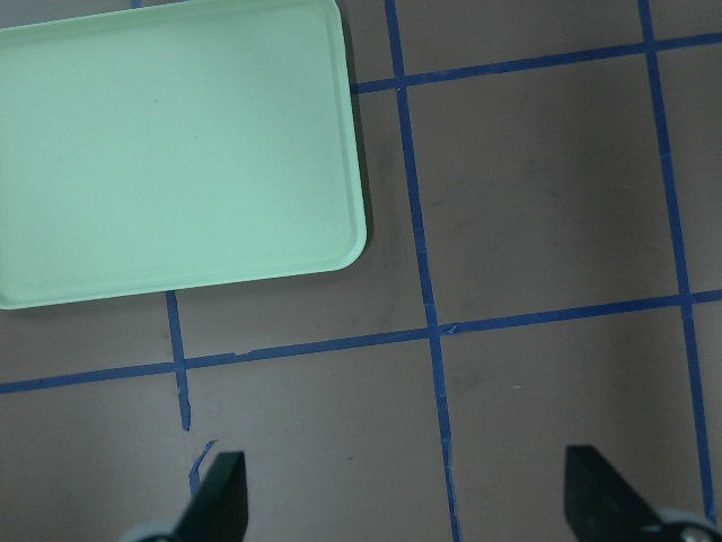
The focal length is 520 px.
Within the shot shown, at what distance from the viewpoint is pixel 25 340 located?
50.6 centimetres

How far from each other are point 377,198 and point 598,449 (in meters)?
0.317

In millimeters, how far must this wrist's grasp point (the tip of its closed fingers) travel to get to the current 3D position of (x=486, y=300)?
353

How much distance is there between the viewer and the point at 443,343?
19.56 inches

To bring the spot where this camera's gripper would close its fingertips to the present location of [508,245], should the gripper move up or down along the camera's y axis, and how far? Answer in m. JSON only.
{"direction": "up", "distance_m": 0.084}

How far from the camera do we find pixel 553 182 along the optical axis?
1.618ft

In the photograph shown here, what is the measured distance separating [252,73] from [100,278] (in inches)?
9.58

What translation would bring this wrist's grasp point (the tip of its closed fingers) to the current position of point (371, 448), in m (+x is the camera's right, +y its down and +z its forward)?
(-0.003, 0.110, 0.339)

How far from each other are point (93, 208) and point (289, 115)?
0.209 m

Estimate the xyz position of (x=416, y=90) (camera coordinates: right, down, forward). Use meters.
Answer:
(0.052, -0.172, 0.496)

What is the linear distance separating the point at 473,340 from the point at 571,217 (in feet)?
0.486

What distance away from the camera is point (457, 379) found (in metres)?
0.497

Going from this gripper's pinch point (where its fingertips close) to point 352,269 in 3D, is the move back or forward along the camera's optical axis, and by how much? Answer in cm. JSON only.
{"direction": "forward", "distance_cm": 33.8}

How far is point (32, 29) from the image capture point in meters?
0.497

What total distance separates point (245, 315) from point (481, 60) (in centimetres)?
32.9

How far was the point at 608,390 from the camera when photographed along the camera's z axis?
0.494 metres

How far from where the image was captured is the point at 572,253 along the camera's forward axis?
49.3cm

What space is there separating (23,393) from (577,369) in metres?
0.533

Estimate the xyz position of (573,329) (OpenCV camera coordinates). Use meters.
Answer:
(0.199, 0.053, 0.494)

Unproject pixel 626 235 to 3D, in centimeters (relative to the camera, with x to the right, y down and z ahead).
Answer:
(24.8, -3.5, 49.2)

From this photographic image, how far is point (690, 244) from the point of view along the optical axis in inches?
19.30

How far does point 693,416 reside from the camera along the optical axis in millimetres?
492
